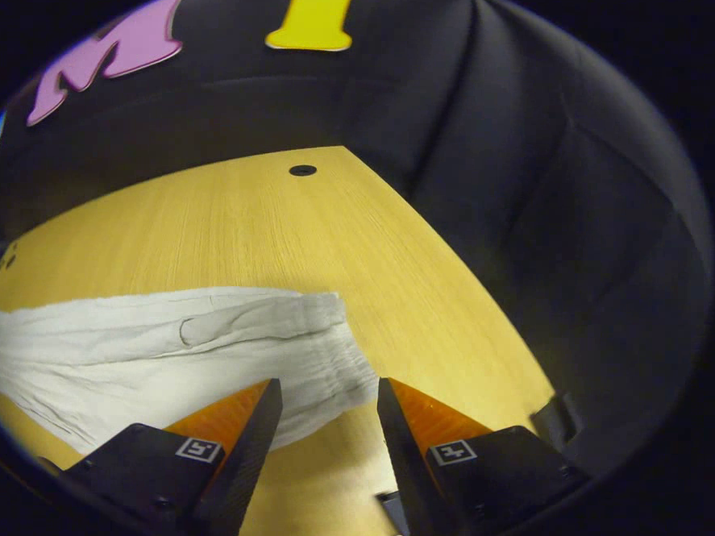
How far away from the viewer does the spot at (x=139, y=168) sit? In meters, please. 0.387 m
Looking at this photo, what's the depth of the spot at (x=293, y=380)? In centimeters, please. 19.1 cm
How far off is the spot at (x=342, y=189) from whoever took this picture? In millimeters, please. 454 mm
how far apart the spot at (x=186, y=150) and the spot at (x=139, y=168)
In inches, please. 5.1 in
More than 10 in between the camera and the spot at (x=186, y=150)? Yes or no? yes
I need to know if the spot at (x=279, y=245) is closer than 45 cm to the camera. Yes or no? yes
